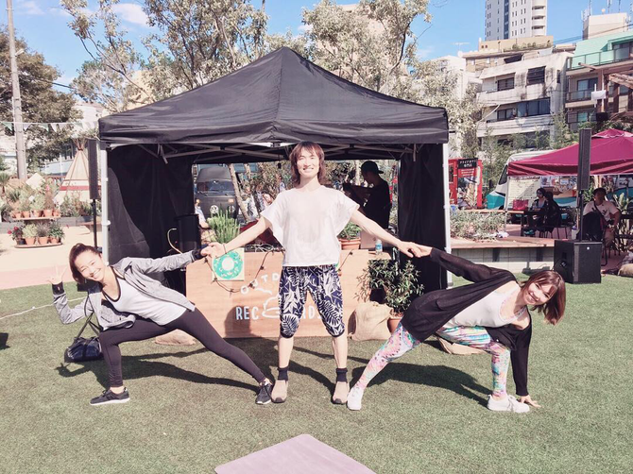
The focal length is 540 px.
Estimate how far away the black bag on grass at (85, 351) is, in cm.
496.1
